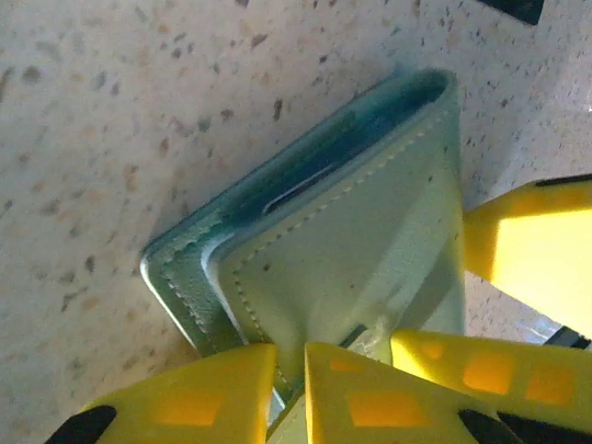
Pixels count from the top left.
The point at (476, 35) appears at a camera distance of 12.5 centimeters.
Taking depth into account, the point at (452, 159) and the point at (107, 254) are 8.2 centimeters apart.
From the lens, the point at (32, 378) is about 7.3 centimeters away.
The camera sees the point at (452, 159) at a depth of 10.6 centimeters.
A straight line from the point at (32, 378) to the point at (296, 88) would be 7.3 centimeters long.
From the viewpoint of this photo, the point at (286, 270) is 8.3 centimeters away.
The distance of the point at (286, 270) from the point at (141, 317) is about 3.0 centimeters.
